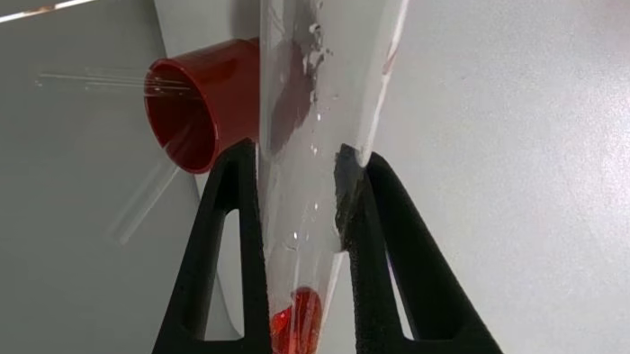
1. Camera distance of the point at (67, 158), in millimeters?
approx. 483 millimeters
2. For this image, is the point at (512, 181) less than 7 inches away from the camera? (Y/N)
N
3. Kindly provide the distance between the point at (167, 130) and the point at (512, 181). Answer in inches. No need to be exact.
approx. 9 inches
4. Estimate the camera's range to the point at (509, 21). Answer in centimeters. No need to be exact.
approx. 31 centimeters
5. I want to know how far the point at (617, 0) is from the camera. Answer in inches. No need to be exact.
approx. 11 inches
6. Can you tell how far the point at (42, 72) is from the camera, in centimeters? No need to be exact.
approx. 45 centimeters
